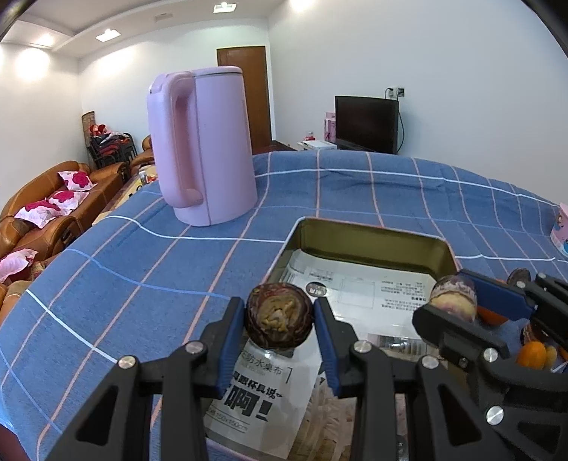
- sensor-to-point at <398, 113> distance: 1294 mm
- estimated depth of the point at <97, 296>: 179 mm
- distant one of the point at <230, 90>, the point at <225, 402>: the point at <230, 90>
- excess range of the point at <147, 166> relative to the point at <330, 282>: 2136 mm
- viewer distance to the point at <267, 54>: 3336 mm
